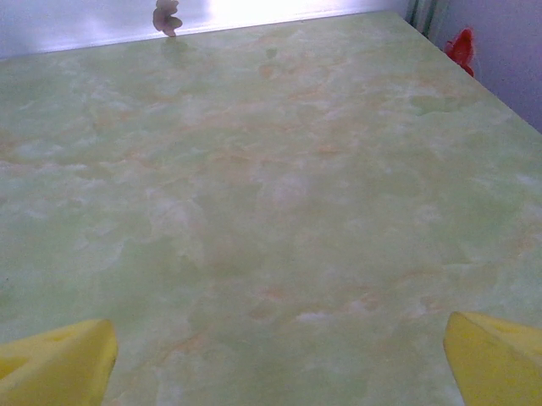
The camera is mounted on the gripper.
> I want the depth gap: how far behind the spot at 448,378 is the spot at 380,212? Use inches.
2.4 inches
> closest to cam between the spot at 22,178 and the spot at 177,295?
The spot at 177,295
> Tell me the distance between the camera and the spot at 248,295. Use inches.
6.8 inches
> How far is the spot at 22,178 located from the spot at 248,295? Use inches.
7.7 inches
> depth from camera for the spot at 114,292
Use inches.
7.0 inches
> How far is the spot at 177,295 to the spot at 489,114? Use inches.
10.8 inches
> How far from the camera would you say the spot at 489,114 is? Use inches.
10.5 inches
